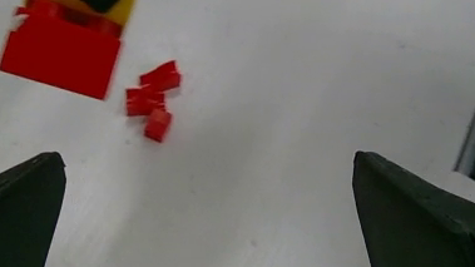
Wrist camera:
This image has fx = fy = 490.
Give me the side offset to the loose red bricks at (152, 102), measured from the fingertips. It comes to 2.0 inches left.
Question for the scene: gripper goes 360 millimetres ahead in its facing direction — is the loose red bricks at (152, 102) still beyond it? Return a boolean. False
